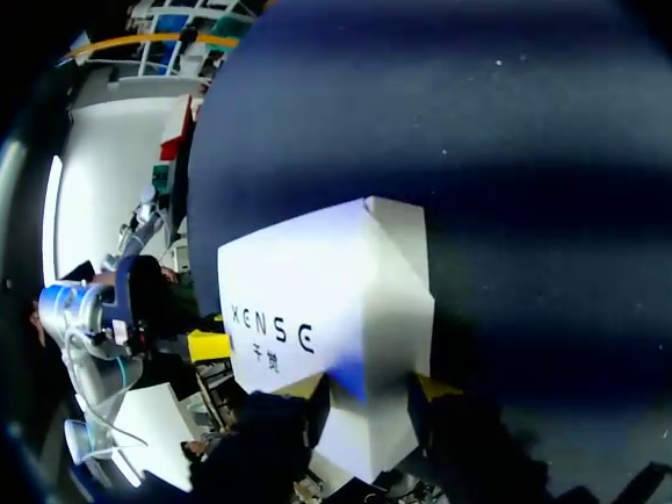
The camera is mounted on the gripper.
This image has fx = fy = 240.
delta depth the surface at column 204, row 201 vs the surface at column 402, row 362?
A: 6.9 inches B: 55.9 inches C: 13.9 inches D: 27.9 inches
=> C: 13.9 inches
For this image, determine the depth of the surface at column 414, row 450.
A: 1.0 inches B: 4.9 inches C: 2.2 inches
=> B: 4.9 inches
At what distance from the camera does the surface at column 297, row 321 appear?
A: 6.6 inches B: 3.2 inches C: 4.6 inches
=> C: 4.6 inches
